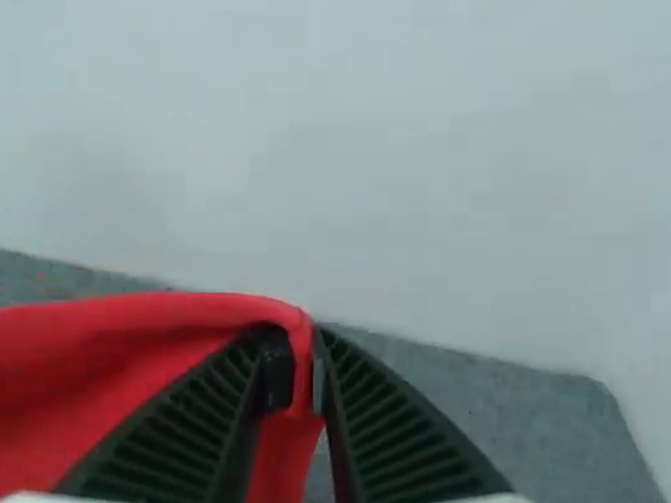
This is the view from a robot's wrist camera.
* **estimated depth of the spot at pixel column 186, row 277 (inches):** 24.6
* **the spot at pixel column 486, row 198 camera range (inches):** 23.0
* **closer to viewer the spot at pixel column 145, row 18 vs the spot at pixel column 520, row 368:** spot at pixel column 145, row 18
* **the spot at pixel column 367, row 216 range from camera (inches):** 23.2
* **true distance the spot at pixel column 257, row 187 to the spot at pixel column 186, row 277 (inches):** 5.6
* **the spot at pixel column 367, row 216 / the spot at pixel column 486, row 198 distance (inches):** 4.9
